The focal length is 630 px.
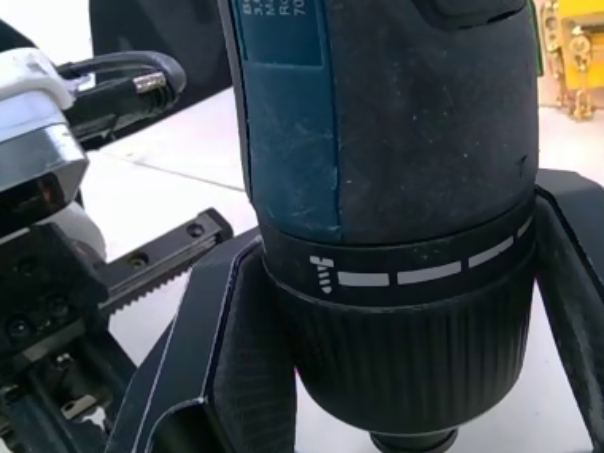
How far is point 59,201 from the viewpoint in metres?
0.14

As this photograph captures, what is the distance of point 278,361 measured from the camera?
0.09 meters

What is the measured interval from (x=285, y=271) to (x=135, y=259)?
0.357ft

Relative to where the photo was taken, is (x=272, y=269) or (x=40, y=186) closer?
(x=272, y=269)

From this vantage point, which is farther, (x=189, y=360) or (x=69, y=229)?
(x=69, y=229)

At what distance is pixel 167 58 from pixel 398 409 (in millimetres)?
108

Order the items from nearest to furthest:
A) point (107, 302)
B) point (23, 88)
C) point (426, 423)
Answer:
1. point (426, 423)
2. point (23, 88)
3. point (107, 302)

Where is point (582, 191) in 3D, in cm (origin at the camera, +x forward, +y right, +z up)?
(8.0, 3.7, 0.5)

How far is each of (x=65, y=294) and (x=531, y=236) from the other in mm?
109

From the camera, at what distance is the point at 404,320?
0.07 metres

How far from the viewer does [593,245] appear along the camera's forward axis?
0.07m

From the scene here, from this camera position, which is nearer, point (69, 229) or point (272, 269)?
point (272, 269)

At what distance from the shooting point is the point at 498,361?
0.08m

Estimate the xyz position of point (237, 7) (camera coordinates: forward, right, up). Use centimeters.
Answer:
(6.6, -0.7, 2.4)

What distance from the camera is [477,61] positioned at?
0.210ft

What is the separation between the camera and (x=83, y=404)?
0.478 ft

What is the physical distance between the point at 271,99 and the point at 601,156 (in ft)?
1.05

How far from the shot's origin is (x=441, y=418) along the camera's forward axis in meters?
0.08

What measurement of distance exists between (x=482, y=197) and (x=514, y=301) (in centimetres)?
1.7

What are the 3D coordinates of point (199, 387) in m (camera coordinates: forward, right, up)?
(0.064, -0.010, -0.016)

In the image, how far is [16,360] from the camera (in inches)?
5.55

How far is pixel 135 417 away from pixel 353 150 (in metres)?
0.04

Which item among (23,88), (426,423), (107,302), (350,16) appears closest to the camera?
(350,16)
